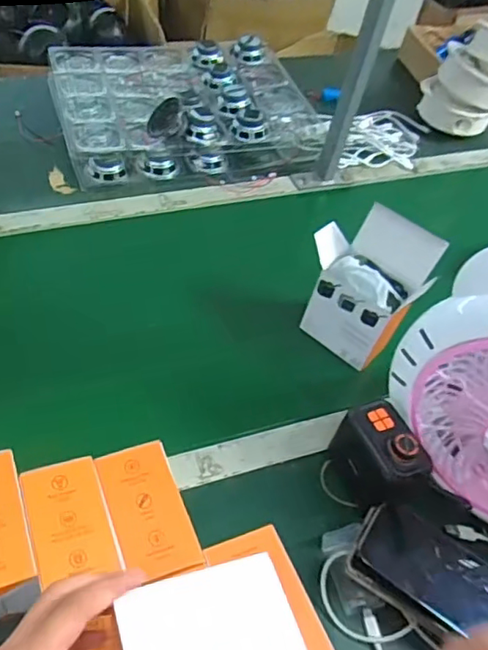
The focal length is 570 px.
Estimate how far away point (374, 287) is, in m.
0.654
